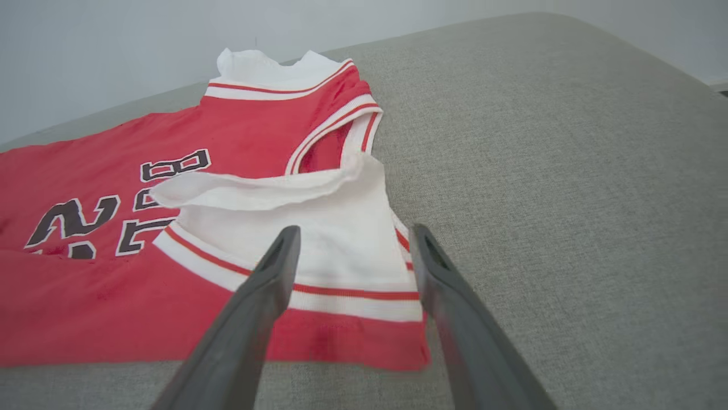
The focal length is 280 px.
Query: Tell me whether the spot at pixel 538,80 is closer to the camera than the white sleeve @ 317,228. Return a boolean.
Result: false
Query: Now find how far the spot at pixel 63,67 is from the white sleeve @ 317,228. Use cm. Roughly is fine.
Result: Somewhere around 73 centimeters.
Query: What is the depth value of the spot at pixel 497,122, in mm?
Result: Roughly 205 millimeters.
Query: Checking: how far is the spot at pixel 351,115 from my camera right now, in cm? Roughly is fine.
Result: Its depth is about 21 centimeters.
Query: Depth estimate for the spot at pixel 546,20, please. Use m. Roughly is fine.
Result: Estimated at 0.34 meters.
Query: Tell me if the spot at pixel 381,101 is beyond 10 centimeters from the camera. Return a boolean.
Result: true
